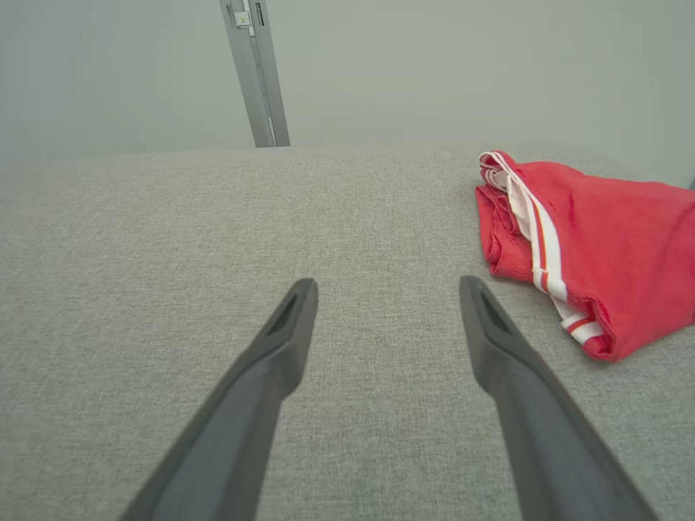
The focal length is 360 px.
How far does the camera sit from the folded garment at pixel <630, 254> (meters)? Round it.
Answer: approximately 0.20 metres
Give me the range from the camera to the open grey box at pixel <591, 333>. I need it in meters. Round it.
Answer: not found
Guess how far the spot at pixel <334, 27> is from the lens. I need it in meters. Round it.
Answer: approximately 0.61 metres
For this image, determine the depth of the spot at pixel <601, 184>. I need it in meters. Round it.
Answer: approximately 0.25 metres
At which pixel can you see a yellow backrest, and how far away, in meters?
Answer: yellow backrest not found
